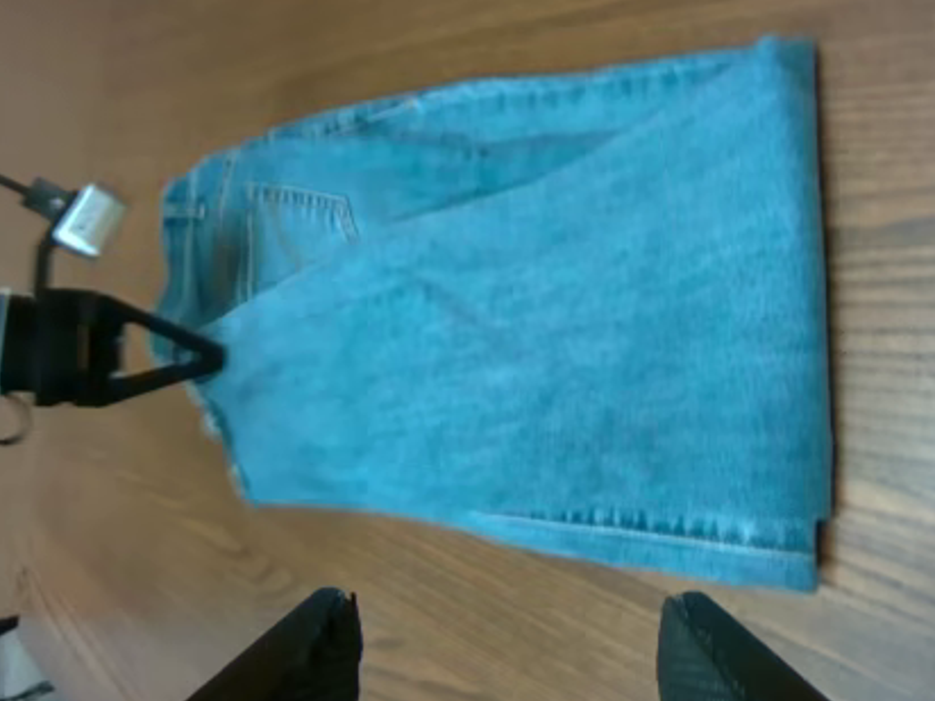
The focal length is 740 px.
remaining stroke from the gripper tips to the denim: 312mm
sideways alignment to the denim: left by 5mm
